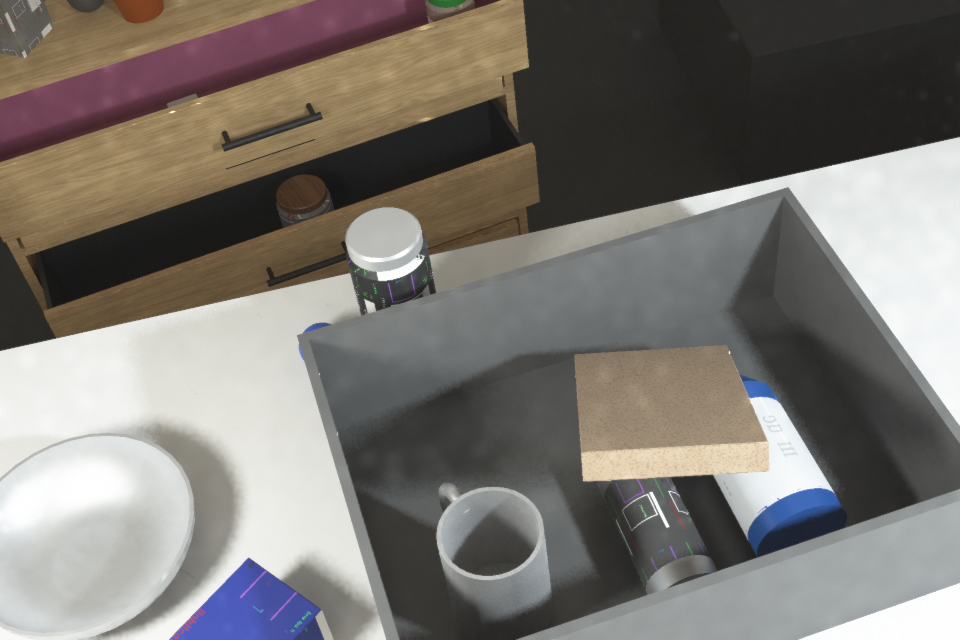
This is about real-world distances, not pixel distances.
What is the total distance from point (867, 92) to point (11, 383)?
1788mm

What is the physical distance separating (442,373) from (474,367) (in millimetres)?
27

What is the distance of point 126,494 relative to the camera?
101.9 centimetres

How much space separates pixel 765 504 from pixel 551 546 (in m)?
0.16

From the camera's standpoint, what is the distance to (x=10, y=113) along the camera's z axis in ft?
6.09

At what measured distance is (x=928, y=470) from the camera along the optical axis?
90.1cm

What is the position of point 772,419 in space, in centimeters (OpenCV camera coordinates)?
(21.1, 7.2, 93.2)

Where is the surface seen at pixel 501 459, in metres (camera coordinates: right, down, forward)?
(0.017, 0.110, 1.013)

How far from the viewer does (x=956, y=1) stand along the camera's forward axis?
2.34 m

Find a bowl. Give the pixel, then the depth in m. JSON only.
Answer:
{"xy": [90, 535], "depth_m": 1.004}

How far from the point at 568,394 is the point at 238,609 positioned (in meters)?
0.32

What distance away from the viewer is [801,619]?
0.87 m

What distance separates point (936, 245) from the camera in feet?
3.67

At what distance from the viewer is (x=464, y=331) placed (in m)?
1.01

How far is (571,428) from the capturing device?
102.6cm

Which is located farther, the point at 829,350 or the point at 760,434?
the point at 829,350

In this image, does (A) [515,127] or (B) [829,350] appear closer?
(B) [829,350]

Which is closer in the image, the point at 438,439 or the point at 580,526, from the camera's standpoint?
the point at 580,526
